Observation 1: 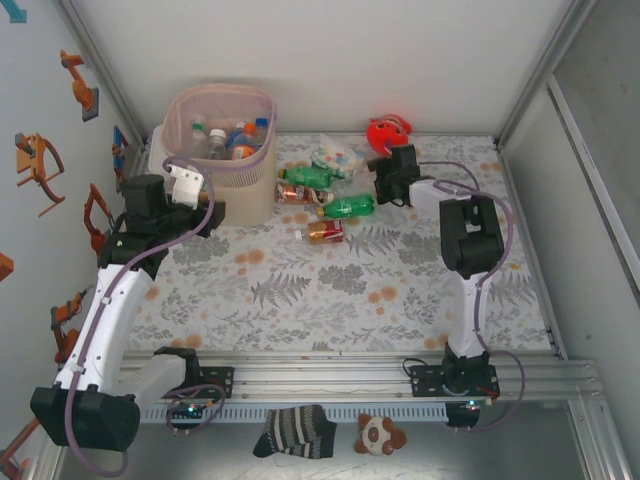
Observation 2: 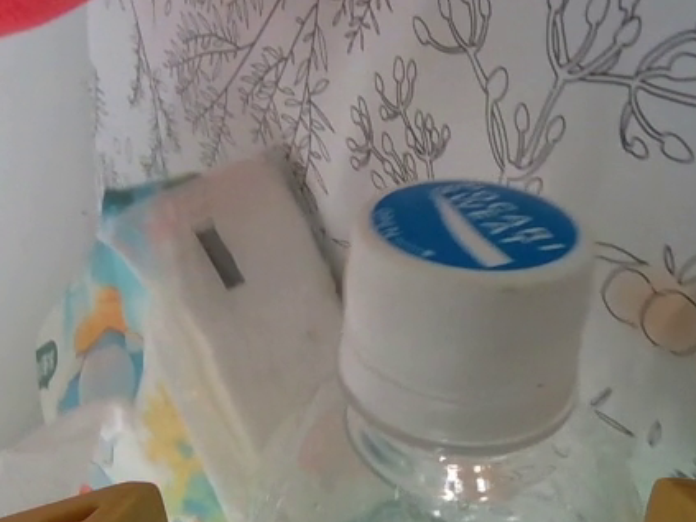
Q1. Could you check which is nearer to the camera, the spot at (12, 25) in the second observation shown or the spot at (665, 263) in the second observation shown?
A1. The spot at (665, 263) in the second observation shown

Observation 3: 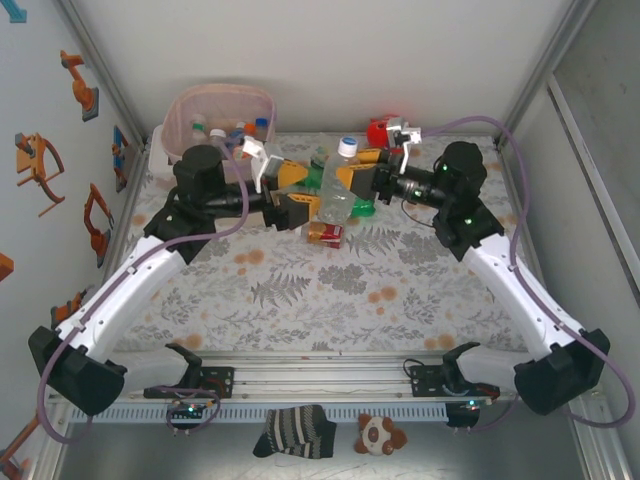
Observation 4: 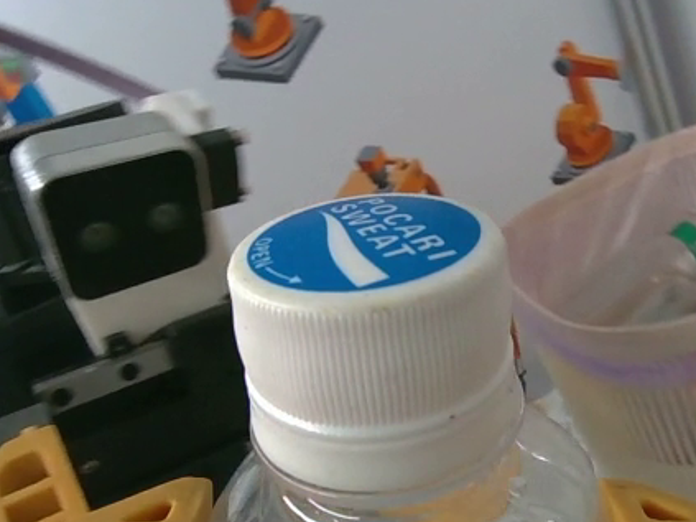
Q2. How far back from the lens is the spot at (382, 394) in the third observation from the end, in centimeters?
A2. 8.6 centimetres

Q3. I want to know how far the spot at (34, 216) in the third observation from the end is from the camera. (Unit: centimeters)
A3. 35.5 centimetres

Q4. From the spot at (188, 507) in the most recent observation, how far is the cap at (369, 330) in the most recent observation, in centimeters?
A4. 3.5 centimetres

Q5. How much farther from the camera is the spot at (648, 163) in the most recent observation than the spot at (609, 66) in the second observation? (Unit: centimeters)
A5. 43.3 centimetres

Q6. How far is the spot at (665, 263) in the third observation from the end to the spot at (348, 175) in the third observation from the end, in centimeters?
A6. 7.5 centimetres

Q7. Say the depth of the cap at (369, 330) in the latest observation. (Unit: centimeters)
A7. 6.7 centimetres

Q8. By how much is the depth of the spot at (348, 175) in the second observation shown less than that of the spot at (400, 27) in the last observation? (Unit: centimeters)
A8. 57.4 centimetres

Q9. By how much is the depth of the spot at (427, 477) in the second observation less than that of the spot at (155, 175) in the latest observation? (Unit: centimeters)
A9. 7.9 centimetres

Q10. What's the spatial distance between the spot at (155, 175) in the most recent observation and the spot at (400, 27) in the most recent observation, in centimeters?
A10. 60.9 centimetres

